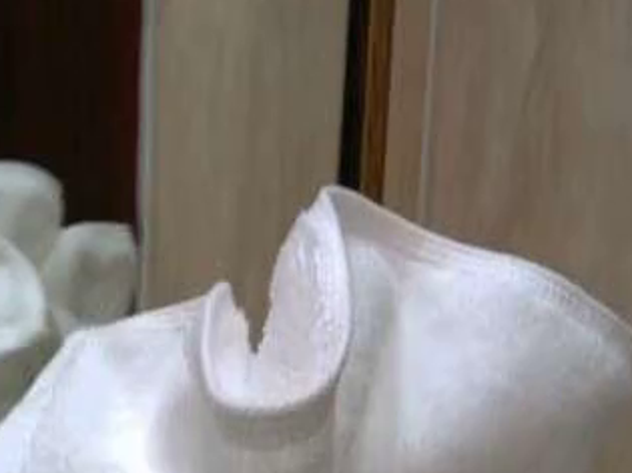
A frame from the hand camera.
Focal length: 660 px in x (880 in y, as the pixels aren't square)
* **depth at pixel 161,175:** 68.0 cm
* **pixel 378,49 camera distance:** 44.0 cm
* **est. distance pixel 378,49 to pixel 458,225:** 14.4 cm
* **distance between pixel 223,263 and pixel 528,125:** 28.7 cm
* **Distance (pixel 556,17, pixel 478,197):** 10.7 cm
